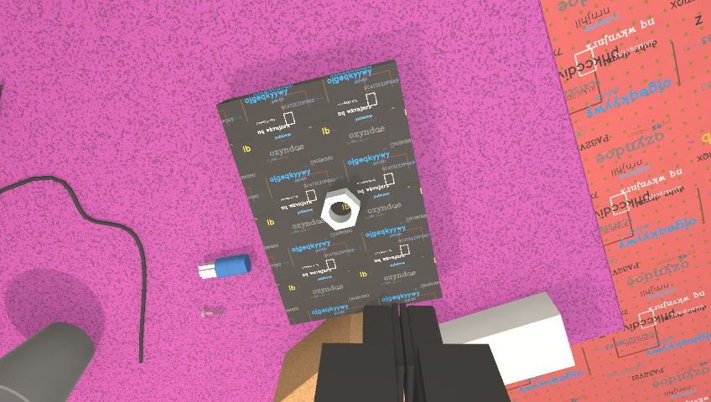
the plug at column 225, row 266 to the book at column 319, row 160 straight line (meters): 0.126
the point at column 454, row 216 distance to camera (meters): 0.377
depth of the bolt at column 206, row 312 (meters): 0.412
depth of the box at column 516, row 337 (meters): 0.374
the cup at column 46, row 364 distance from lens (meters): 0.376
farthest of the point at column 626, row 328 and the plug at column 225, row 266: point at column 626, row 328
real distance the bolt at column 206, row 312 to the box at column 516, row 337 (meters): 0.266
